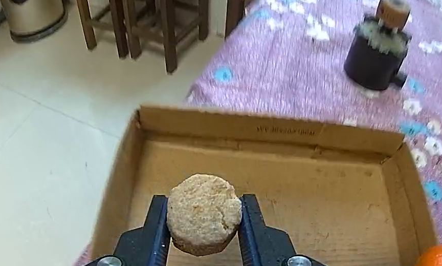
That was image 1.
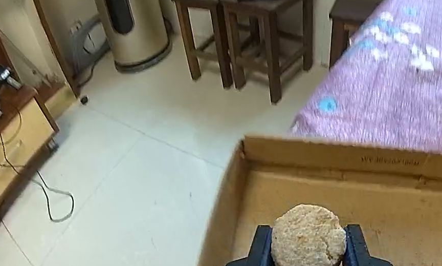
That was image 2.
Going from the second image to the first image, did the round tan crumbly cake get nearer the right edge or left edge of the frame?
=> left edge
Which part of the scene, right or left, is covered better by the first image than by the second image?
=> right
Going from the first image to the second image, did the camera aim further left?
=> yes
